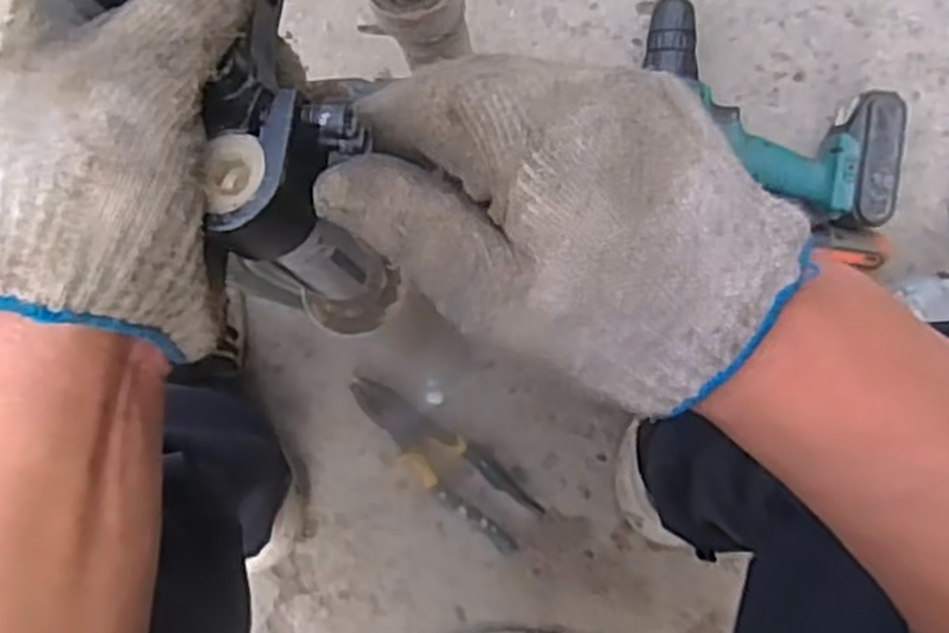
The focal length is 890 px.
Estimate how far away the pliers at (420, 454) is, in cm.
75.9
